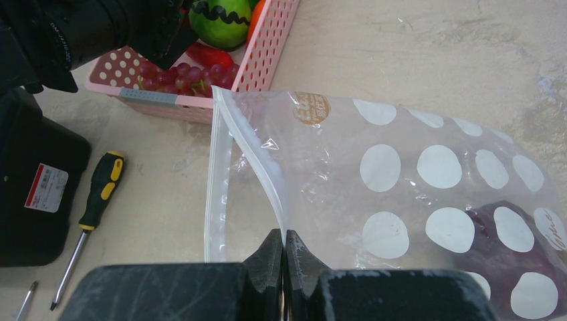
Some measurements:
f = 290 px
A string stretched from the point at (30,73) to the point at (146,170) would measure 0.205 meters.
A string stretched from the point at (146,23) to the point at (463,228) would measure 0.339 meters.
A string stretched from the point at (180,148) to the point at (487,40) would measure 0.393 meters.
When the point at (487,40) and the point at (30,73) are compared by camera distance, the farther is the point at (487,40).
